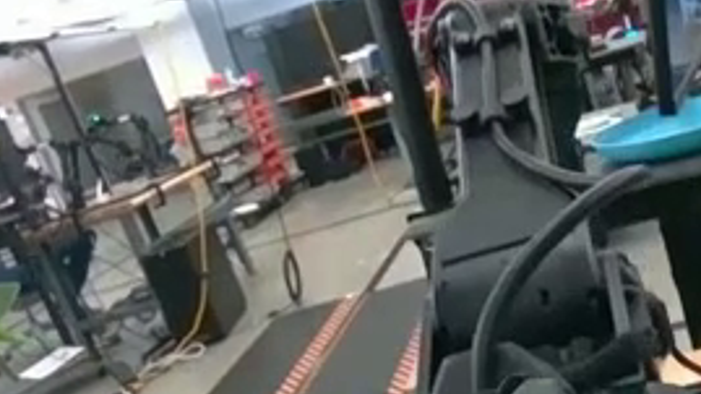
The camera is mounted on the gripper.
How far away does the surface at (x=269, y=37) sit from the point where this was shot in centimeters?
about 537 centimeters
How far away does the surface at (x=248, y=9) sit from the point where this was shot in centimeters?
about 544 centimeters
How far away does the surface at (x=53, y=337) sit from the point where this was shot in centimeters?
about 489 centimeters
How far away does the surface at (x=178, y=317) sit from the point where this was shot in centimeters?
about 465 centimeters
How far away does the surface at (x=188, y=9) sit from the point where this was shot in centimeters?
about 545 centimeters
